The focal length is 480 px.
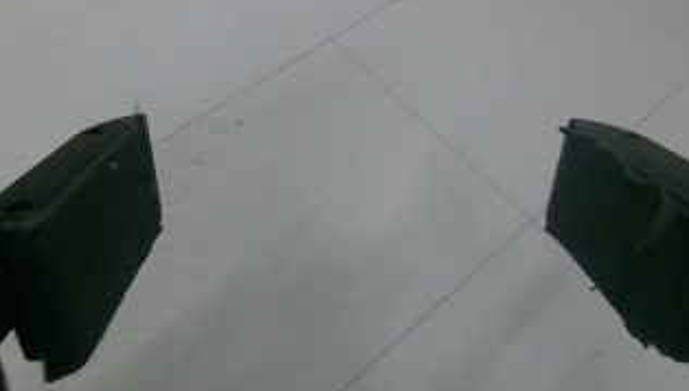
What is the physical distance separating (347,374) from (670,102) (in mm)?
138

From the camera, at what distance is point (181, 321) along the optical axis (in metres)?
0.124

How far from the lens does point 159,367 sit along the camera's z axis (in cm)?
11.9

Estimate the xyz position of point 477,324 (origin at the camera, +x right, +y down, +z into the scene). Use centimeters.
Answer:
(3.5, 3.4, 12.7)

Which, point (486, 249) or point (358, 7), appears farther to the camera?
point (358, 7)

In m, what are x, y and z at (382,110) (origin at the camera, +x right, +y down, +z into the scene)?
(0.012, -0.028, 0.157)

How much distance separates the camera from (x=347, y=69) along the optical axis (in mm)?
165

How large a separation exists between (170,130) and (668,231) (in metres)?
0.134

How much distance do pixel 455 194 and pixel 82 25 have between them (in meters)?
0.148

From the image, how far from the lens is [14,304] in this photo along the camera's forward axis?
66 mm

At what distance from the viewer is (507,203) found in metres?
0.143

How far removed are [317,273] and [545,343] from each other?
2.43 inches

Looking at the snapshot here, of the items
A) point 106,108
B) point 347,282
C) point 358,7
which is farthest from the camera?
point 358,7

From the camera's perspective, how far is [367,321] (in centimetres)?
12.6

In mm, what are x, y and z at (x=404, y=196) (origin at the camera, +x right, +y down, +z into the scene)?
(18, 0, 143)

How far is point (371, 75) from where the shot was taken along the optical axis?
16.4 centimetres

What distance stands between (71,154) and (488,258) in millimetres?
106

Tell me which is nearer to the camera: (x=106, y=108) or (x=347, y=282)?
(x=347, y=282)

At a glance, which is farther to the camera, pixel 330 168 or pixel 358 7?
pixel 358 7

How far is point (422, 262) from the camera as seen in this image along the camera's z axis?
13.4 centimetres

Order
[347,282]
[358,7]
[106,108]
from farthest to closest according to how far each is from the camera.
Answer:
[358,7] > [106,108] > [347,282]

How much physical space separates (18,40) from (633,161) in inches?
7.68

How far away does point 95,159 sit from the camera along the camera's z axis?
7.6cm
